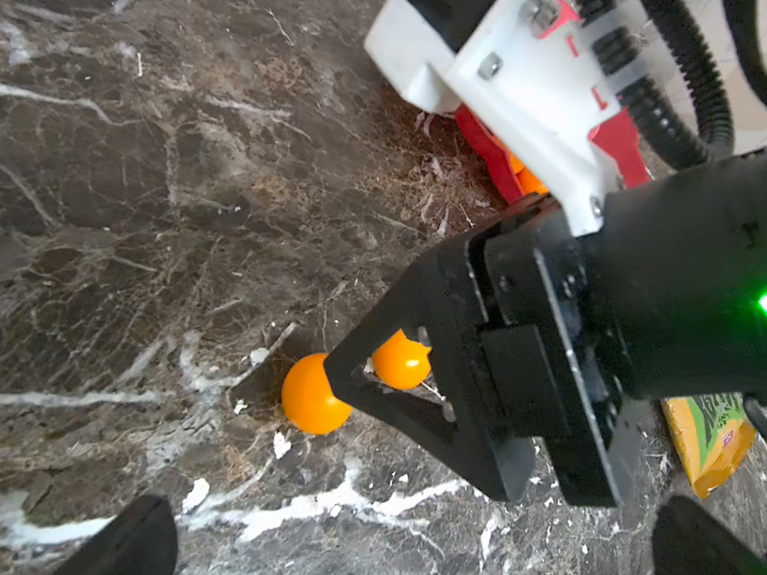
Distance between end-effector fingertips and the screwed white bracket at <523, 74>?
around 115 millimeters

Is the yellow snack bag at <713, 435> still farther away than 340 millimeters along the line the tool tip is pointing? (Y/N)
N

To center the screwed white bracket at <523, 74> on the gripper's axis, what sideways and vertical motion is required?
33 millimeters to the right and 65 millimeters up

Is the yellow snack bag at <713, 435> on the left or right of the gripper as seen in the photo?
right

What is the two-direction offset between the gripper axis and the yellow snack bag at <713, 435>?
269 millimeters to the right and 252 millimeters down

